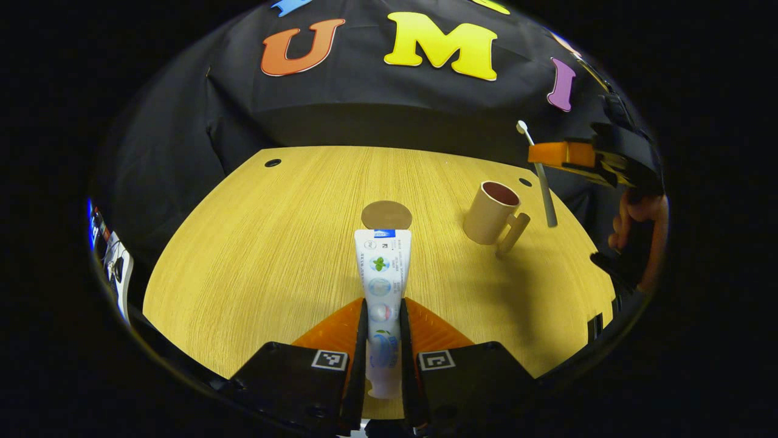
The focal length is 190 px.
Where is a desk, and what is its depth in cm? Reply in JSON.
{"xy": [255, 255], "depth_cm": 25.1}
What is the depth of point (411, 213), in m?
0.351
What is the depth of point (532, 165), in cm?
57.7
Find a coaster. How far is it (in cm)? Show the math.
Pixel: (387, 214)
Edges: (361, 214), (411, 214)
Size in pixels = 411 − 361 = 50 px
Actual size ≈ 8.9 cm
Depth = focal length × actual size / size in pixels = 190 × 8.9 / 50 = 33.8 cm
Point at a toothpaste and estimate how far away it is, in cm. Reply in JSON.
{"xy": [383, 273], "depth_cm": 12.6}
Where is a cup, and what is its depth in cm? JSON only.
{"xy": [492, 212], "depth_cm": 26.5}
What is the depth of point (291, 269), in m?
0.245
